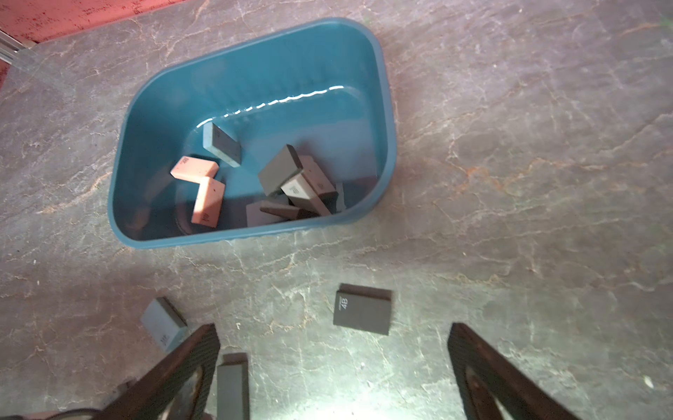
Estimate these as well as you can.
Relative to the gripper, where exactly is the teal storage box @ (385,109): left/right, above/below, ahead/behind (mm)? Reply in plain English. Reaching the teal storage box means the fingers travel 35 mm right, 71 mm up and 111 mm forward.
Which way to the grey-blue eraser from the tool tip, left or right? Reply in plain English. Compared with the jaws, the grey-blue eraser is off to the left.
By how much should the gripper move forward to bring its tips level with the grey-blue eraser (mm)? Reply in plain English. Ignoring sideways offset, the grey-blue eraser is ahead of the fingertips along the gripper's pointing direction by 91 mm.
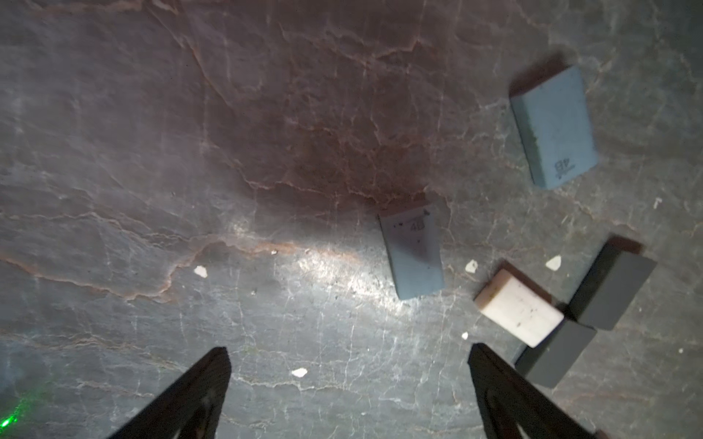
Which way to the white eraser from the tool tip, left or right? Reply in plain English. Compared with the jaws, the white eraser is off to the right.
By how much should the gripper move forward to bring its tips level with the white eraser (mm)? Reply in plain English. Ignoring sideways offset, the white eraser is ahead of the fingertips along the gripper's pointing direction by 36 mm.
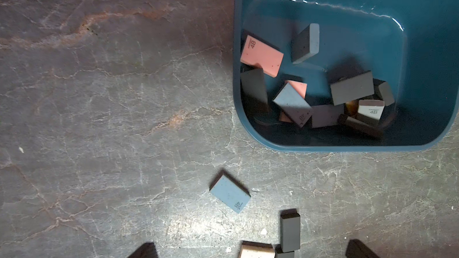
Which way to the piled erasers @ (326,116) from the tool tip, left or right? Reply in plain English. Compared with the jaws, the piled erasers @ (326,116) are off to the right.
By how much should the gripper move forward to bring its tips level with the piled erasers @ (326,116) (mm)? Reply in plain English. Ignoring sideways offset, the piled erasers @ (326,116) are ahead of the fingertips along the gripper's pointing direction by 161 mm.
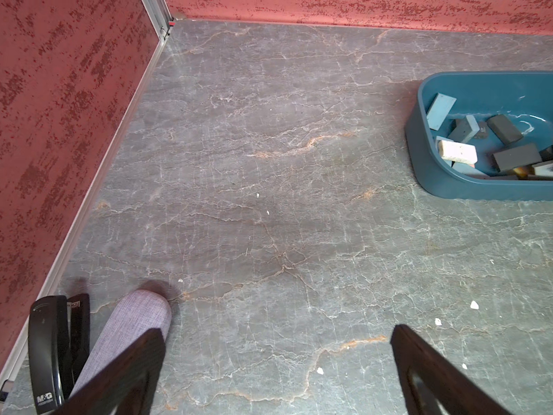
Which way to the purple fabric pencil case @ (134,323) from the tool tip, left or right? Reply in plain English. Compared with the jaws, the purple fabric pencil case @ (134,323) is off to the left.
By how much should the gripper move forward to bring its tips level with the black stapler @ (48,352) (mm)? Reply in plain English. Ignoring sideways offset, the black stapler @ (48,352) is ahead of the fingertips along the gripper's pointing direction by 81 mm.
